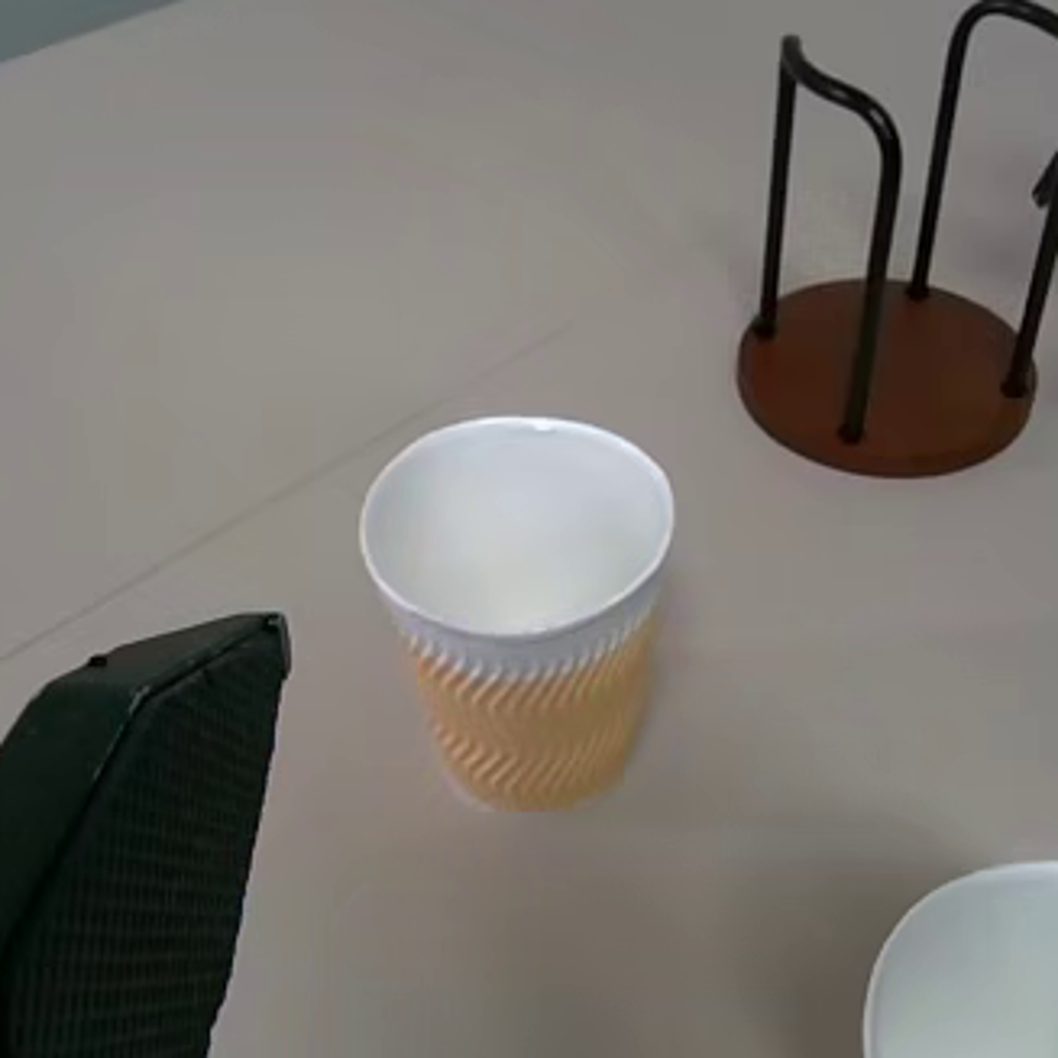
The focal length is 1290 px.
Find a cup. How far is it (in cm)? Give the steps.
Position in the image: (519, 535)
Opposite edges: (516, 418), (516, 807)
Span in the image = 807 - 418 = 389 px
Real span ≈ 9.6 cm
Distance = focal length × real span / span in the image = 1290 × 9.6 / 389 = 31.8 cm
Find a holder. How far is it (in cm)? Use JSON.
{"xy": [820, 344], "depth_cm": 45.9}
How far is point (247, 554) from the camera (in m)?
0.411
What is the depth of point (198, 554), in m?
0.412
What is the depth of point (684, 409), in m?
0.451
